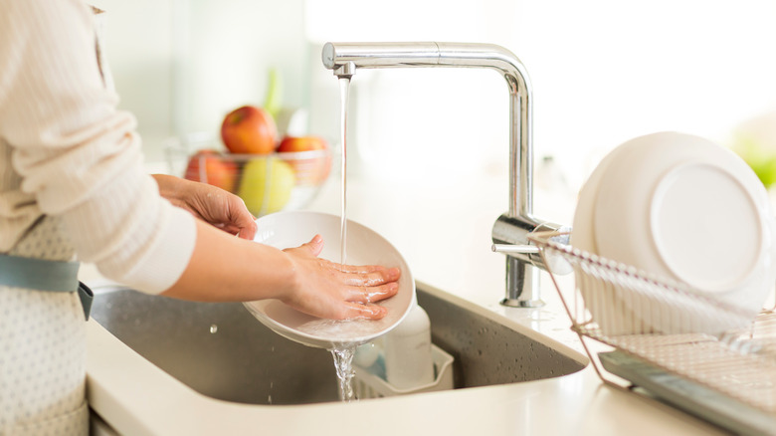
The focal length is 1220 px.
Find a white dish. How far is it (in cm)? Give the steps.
Pixel: (587, 243)
Edges: (601, 159), (607, 332)
Apparent size = sqrt((607 - 601)**2 + (332 - 159)**2) = 173 px
Physical size ~ 16.7 cm
Distance from the camera = focal length * physical size / apparent size = 1220 * 16.7 / 173 = 117.8 cm
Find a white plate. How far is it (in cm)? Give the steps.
Pixel: (686, 226)
Edges: (623, 144), (754, 314)
Apparent size = sqrt((754 - 623)**2 + (314 - 144)**2) = 215 px
Physical size ~ 20.6 cm
Distance from the camera = focal length * physical size / apparent size = 1220 * 20.6 / 215 = 116.9 cm
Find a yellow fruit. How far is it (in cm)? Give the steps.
Pixel: (261, 188)
Edges: (250, 210), (282, 160)
Apparent size = sqrt((282 - 250)**2 + (210 - 160)**2) = 59 px
Physical size ~ 9.0 cm
Distance from the camera = focal length * physical size / apparent size = 1220 * 9.0 / 59 = 186.1 cm
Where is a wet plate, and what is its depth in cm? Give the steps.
Pixel: (356, 255)
Edges: (259, 219), (394, 327)
Apparent size = sqrt((394 - 259)**2 + (327 - 219)**2) = 173 px
Physical size ~ 19.5 cm
Distance from the camera = focal length * physical size / apparent size = 1220 * 19.5 / 173 = 137.5 cm
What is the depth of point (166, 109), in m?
2.41
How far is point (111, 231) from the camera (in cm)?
107.6
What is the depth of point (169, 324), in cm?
157.7
